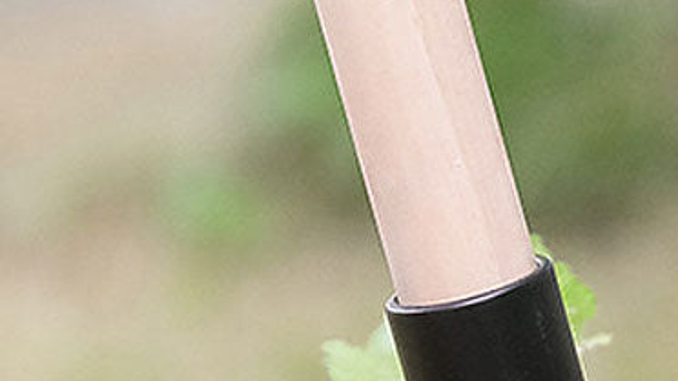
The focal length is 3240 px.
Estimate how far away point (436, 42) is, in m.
0.583
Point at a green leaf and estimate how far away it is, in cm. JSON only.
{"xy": [575, 299], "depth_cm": 66.5}
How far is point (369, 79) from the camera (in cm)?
58.4
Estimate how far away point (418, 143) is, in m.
0.582
